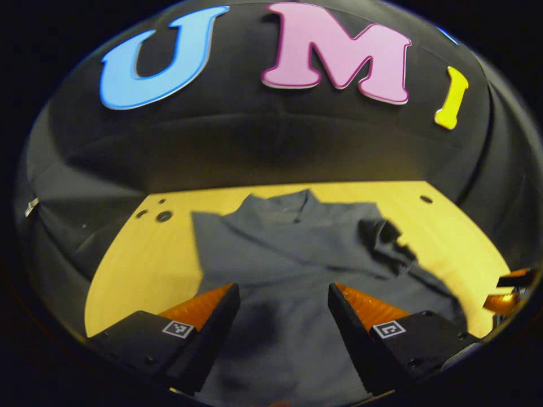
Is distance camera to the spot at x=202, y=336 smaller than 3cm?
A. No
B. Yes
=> A
